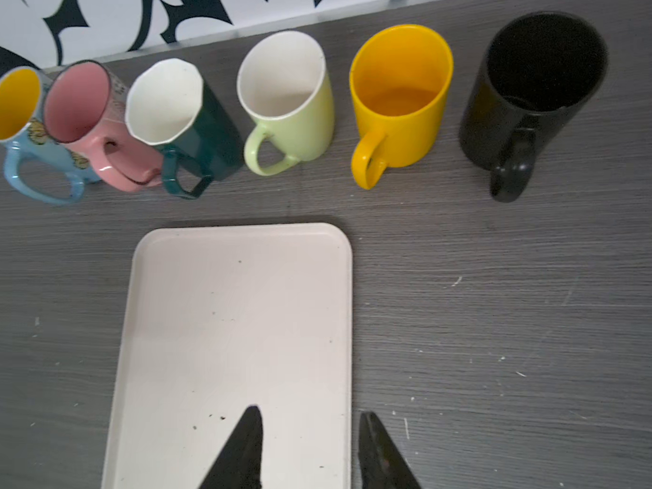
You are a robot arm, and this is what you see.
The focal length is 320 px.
Were the black mug seen at (527, 46) swapped with the handle seen at (366, 178), would the black mug seen at (527, 46) move toward the right side of the frame? Format: JSON
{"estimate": "no"}
Tapping the black mug seen at (527, 46) on its right edge sends it which way, away from the centre or toward the centre of the image? Format: JSON
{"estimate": "toward the centre"}
Taking image rows numbered from the top, is the row of the black mug seen at (527, 46) minus the row of the handle seen at (366, 178) positive or negative? Format: JSON
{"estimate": "negative"}
